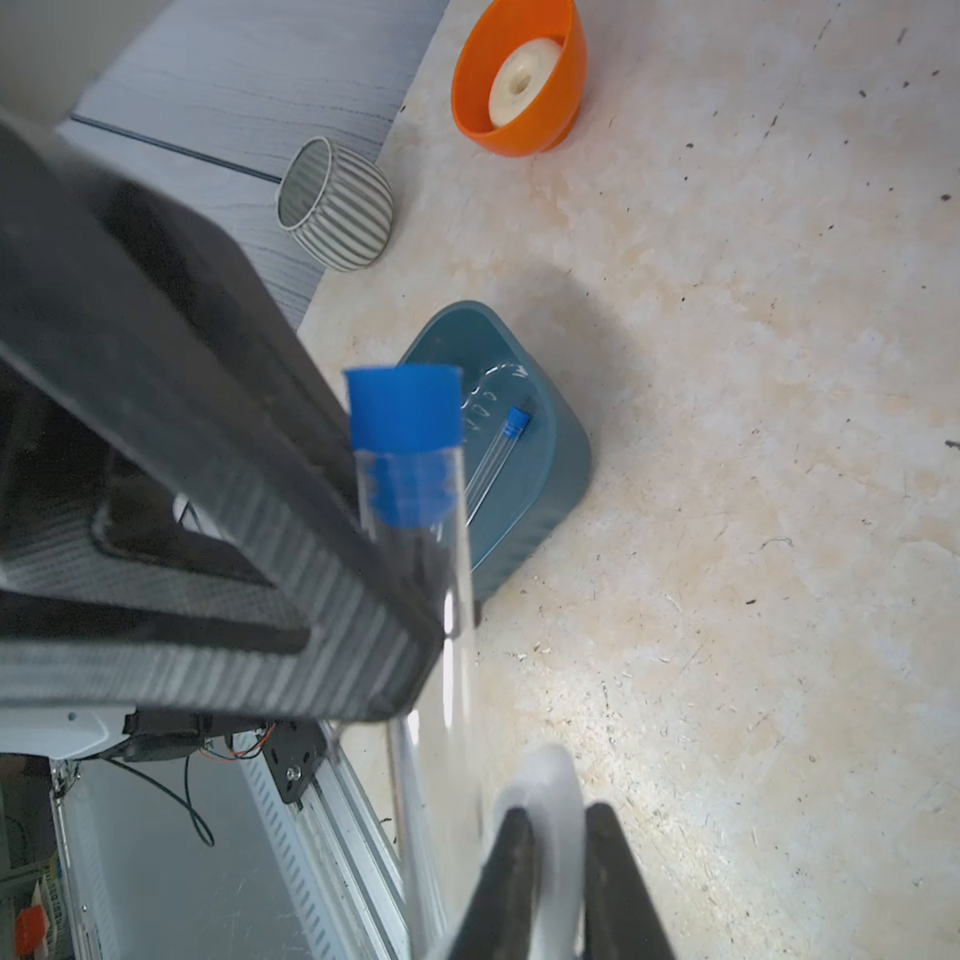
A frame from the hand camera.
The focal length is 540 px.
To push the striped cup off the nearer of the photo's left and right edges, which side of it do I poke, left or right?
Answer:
Right
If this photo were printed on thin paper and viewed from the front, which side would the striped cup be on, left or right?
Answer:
Left
